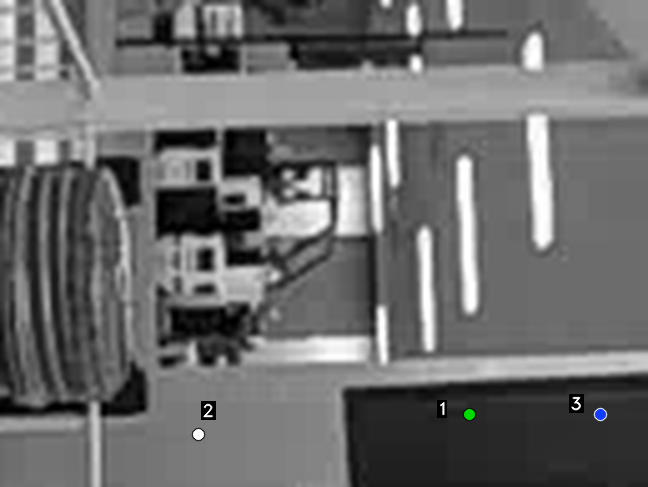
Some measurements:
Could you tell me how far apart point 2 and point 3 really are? 0.95 metres.
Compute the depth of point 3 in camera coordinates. 1.28 metres.
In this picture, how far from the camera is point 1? 1.29 metres.
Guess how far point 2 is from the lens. 2.02 metres.
